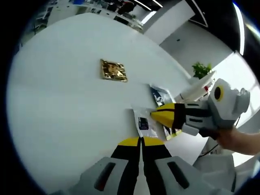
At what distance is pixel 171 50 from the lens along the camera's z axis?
2.54m

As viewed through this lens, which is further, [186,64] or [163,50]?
[186,64]

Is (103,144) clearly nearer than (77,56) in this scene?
Yes

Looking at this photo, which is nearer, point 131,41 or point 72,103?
point 72,103

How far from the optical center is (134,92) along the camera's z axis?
0.18 meters

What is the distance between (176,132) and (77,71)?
26.7 cm

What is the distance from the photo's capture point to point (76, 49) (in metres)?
0.14

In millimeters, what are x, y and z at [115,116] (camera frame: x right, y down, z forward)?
(-36, 25, 129)

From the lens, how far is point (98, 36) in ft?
0.72

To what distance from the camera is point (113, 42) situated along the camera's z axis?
0.831 ft

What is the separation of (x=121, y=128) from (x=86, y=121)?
55 mm

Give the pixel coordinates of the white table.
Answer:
(56, 101)

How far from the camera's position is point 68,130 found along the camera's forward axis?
0.07 m

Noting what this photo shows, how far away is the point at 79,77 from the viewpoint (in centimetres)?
11.8

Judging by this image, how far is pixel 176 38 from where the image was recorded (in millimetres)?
2341

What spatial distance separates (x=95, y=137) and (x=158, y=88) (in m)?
0.22

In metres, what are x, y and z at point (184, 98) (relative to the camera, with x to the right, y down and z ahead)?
(0.154, -0.007, 0.262)

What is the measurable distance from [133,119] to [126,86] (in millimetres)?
73
